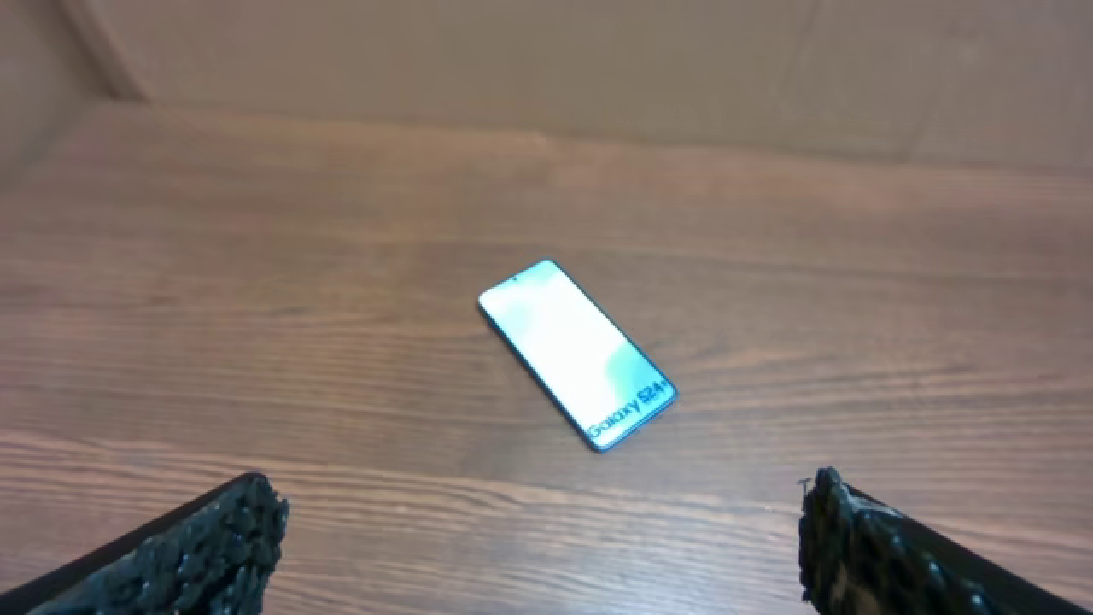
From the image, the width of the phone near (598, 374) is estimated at 72mm.
